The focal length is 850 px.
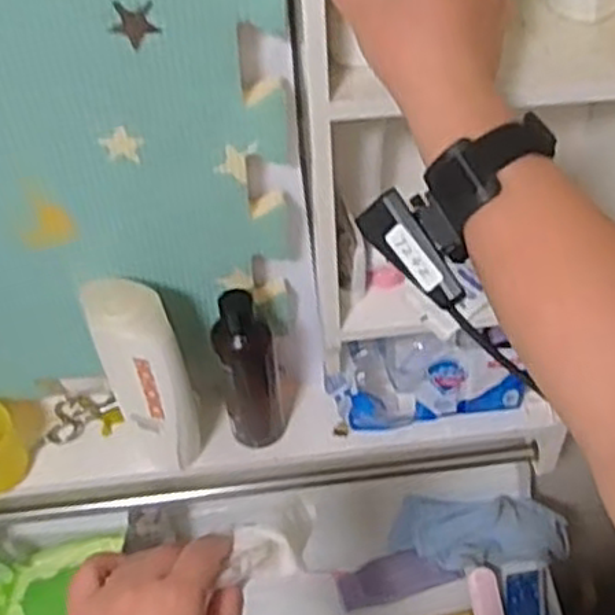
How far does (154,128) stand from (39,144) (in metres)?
0.08

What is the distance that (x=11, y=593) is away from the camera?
105.9cm

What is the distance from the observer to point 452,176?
0.43 meters

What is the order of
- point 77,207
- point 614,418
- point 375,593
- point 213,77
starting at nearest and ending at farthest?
point 614,418 → point 213,77 → point 77,207 → point 375,593

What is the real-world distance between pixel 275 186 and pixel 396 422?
0.28 metres

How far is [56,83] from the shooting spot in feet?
1.94

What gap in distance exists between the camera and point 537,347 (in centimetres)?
40.1

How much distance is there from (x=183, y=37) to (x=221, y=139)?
0.272 feet

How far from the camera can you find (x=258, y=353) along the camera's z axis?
30.82 inches

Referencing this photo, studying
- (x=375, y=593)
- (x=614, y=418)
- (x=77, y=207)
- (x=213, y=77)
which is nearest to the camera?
(x=614, y=418)

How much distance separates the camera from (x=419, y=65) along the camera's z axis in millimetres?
438

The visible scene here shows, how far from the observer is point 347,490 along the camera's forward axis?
1.12m

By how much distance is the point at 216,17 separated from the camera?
1.823ft

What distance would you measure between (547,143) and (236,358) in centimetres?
41.0

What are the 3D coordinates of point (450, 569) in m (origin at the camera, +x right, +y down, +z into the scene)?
(0.187, 0.341, 1.062)

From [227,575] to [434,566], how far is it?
2.071 ft

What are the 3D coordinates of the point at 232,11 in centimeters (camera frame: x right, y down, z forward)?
(-4.3, -17.9, 55.4)

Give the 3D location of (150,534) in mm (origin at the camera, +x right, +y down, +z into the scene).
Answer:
(-177, 261, 974)

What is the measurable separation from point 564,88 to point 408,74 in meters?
0.15

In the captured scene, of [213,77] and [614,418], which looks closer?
[614,418]

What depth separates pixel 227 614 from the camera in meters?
0.48

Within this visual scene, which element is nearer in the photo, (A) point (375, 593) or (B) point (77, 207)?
(B) point (77, 207)
